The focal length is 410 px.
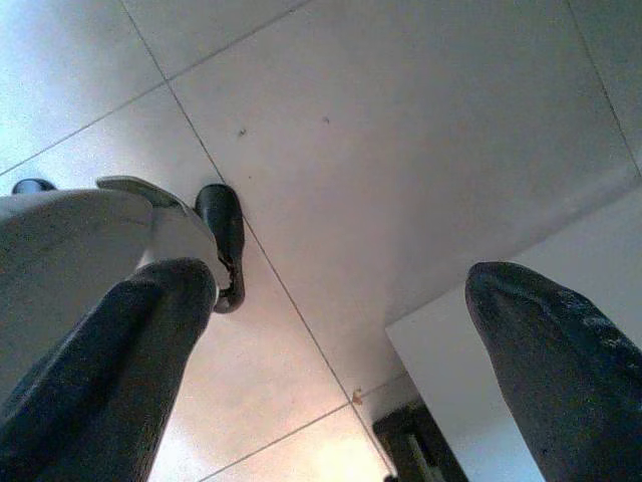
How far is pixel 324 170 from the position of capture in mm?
608

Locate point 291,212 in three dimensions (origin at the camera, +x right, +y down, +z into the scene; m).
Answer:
(-0.045, -0.036, 0.617)

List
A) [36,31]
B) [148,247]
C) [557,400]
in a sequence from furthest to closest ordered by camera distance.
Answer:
[36,31], [148,247], [557,400]

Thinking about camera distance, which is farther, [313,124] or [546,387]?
[313,124]

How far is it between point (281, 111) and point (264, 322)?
32.4cm

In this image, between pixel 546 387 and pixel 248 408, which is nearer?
pixel 546 387

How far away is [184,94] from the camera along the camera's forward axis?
0.588 metres

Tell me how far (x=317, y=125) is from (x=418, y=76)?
6.50 inches

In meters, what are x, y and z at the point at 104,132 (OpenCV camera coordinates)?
(-0.316, -0.152, 0.592)

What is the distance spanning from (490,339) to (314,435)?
0.657 meters

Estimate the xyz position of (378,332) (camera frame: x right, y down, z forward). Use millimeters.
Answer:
(92, 155, 649)

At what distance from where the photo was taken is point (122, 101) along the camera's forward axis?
595 mm

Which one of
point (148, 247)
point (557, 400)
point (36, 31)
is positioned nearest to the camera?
point (557, 400)

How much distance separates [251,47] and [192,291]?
575mm

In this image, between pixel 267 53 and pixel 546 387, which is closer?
pixel 546 387

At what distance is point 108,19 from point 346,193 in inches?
16.66

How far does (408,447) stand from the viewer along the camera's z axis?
614mm

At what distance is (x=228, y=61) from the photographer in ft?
1.919

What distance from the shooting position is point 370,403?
0.666 m

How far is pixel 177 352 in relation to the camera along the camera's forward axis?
83mm

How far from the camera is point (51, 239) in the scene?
17.6cm

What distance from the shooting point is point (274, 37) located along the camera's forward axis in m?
0.583

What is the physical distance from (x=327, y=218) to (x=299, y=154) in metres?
0.105
